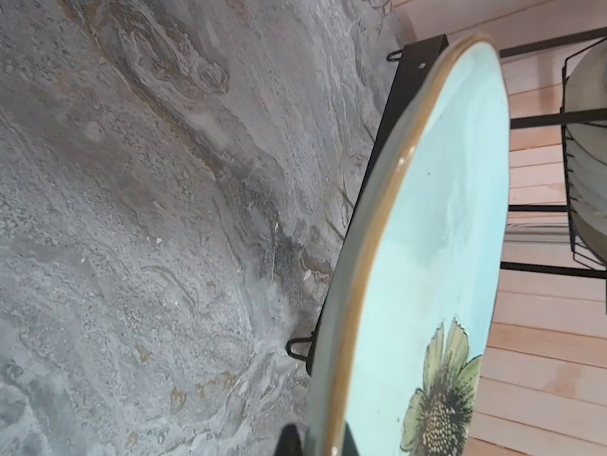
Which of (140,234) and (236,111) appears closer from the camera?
(140,234)

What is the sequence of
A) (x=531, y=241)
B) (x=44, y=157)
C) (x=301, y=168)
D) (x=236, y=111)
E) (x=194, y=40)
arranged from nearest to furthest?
(x=44, y=157), (x=194, y=40), (x=236, y=111), (x=301, y=168), (x=531, y=241)

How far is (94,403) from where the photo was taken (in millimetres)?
224

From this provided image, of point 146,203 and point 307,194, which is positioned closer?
point 146,203

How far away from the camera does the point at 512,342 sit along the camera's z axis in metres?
0.860

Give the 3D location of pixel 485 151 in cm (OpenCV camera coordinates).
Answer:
(7.7, -3.0, 16.0)

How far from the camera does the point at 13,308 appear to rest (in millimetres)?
193

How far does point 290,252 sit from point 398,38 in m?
0.348

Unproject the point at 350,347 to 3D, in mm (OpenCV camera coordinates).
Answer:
(9, 22, 75)

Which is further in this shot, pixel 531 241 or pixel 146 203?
pixel 531 241

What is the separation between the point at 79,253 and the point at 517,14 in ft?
1.893

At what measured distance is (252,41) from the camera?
31.5 cm

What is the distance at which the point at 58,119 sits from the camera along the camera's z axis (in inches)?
8.16

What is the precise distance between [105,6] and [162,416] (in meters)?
0.238

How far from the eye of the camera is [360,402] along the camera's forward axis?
0.123 m

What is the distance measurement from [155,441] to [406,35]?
21.47 inches

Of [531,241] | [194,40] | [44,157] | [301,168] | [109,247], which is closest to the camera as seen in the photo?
[44,157]

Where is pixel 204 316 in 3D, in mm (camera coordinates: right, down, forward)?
(-71, 59, 280)

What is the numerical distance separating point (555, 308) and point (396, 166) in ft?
3.108

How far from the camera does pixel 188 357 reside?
0.890ft

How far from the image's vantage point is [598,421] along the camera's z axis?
0.727 meters

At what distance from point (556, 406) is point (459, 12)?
0.730m

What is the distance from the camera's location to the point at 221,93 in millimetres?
291
